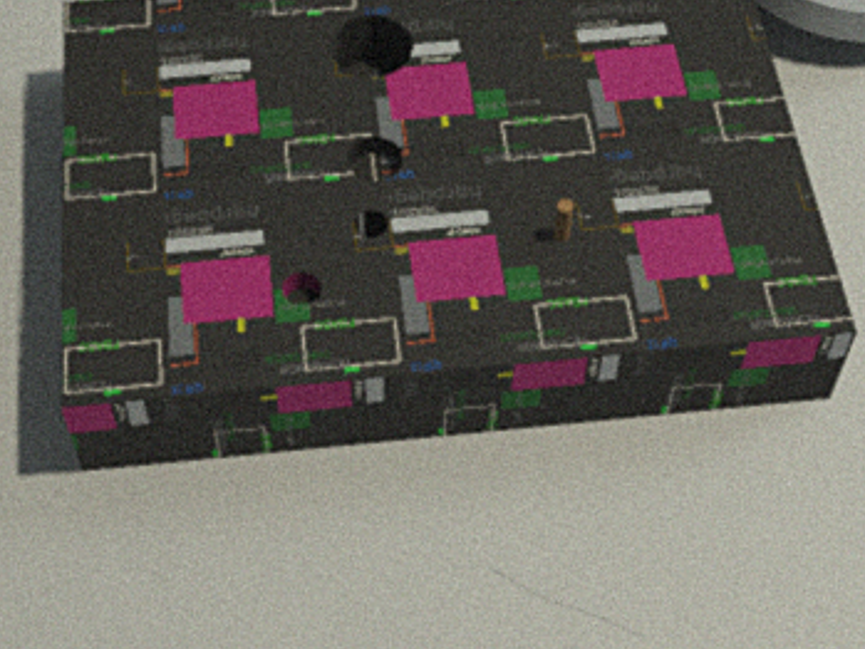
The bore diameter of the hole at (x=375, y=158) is 1.6 cm.
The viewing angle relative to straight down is 32 deg.
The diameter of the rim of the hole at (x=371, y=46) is 2.5 cm.
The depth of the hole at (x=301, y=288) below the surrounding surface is 0.8 cm.
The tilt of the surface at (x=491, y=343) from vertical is 90 deg.
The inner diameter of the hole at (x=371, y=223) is 0.9 cm.
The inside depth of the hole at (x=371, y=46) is 2.1 cm.
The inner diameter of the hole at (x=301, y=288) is 1.1 cm.
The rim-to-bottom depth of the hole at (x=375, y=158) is 0.8 cm.
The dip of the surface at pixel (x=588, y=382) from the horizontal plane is 90 deg.
